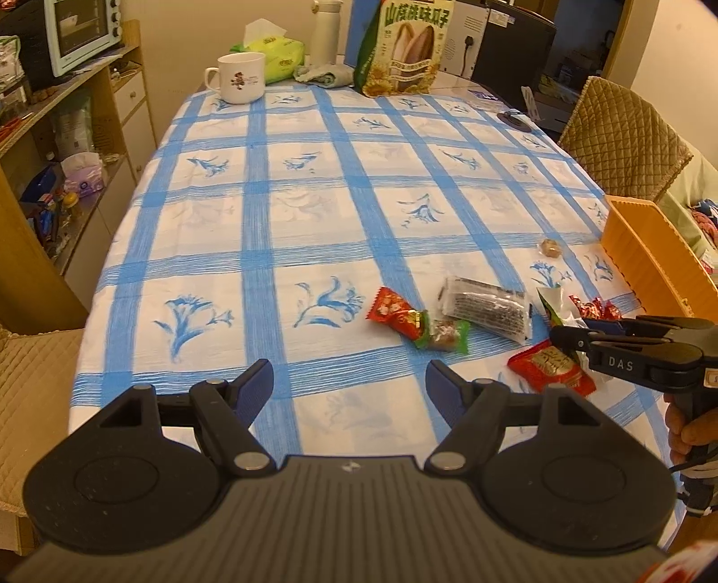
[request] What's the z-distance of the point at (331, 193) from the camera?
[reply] 361 mm
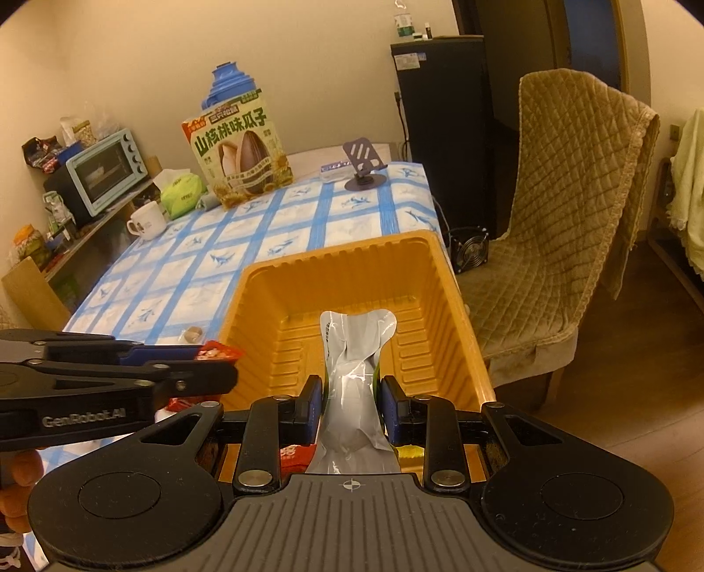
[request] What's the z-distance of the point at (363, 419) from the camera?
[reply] 121 mm
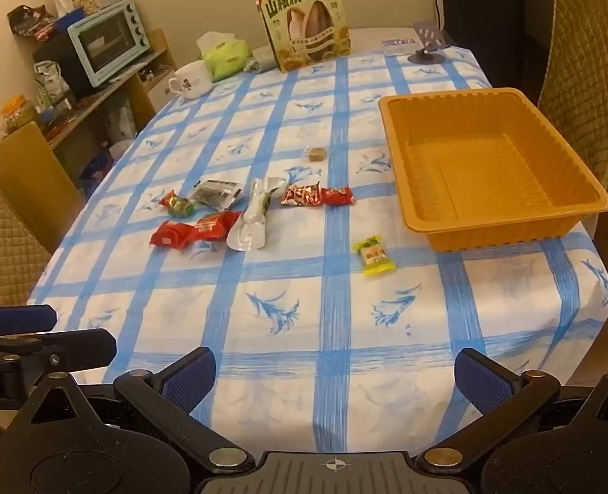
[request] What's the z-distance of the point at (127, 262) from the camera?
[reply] 481 mm
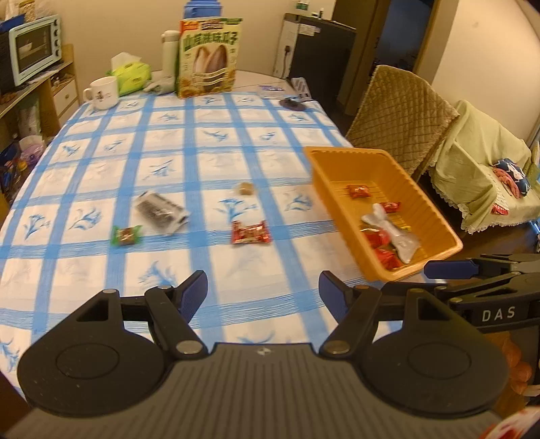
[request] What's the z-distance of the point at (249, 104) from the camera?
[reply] 694 mm
